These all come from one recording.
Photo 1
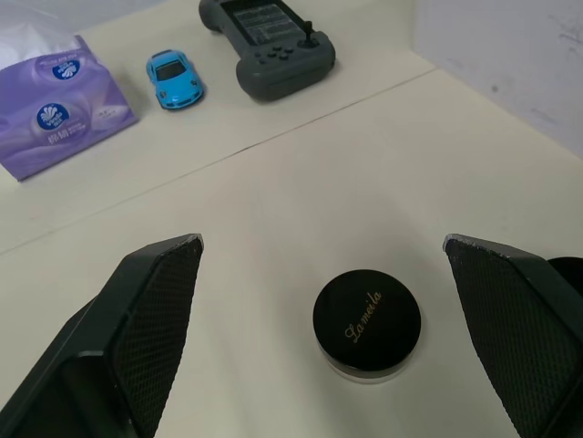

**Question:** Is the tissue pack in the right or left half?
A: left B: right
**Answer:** A

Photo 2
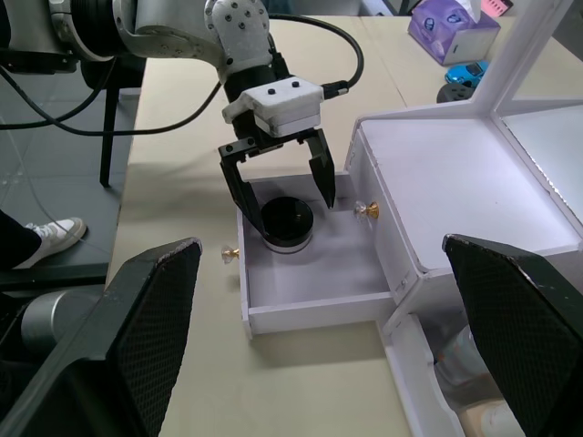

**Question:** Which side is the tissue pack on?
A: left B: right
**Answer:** B

